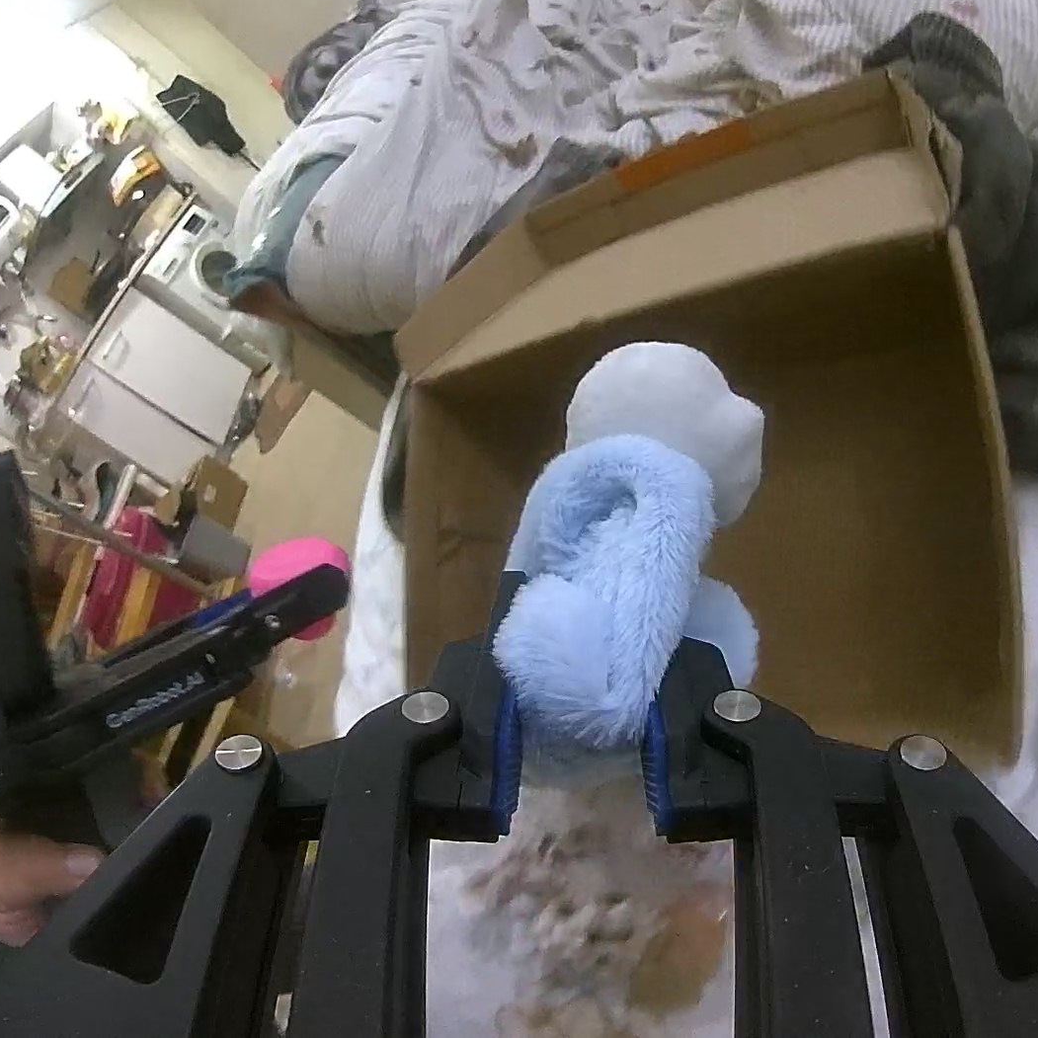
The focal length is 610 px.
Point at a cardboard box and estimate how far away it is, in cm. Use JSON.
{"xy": [785, 242], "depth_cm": 22.9}
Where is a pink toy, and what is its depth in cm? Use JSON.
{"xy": [291, 558], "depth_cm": 22.5}
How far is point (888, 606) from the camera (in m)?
0.252
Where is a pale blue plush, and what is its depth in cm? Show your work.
Location: (615, 522)
Endpoints: (500, 627), (699, 569)
Size in the image = sqrt((699 - 500)^2 + (627 - 569)^2) = 207 px
Physical size ≈ 3.5 cm
Distance = focal length * physical size / size in the image = 610 * 3.5 / 207 = 10.3 cm
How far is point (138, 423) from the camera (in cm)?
208.6
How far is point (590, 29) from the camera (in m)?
0.802
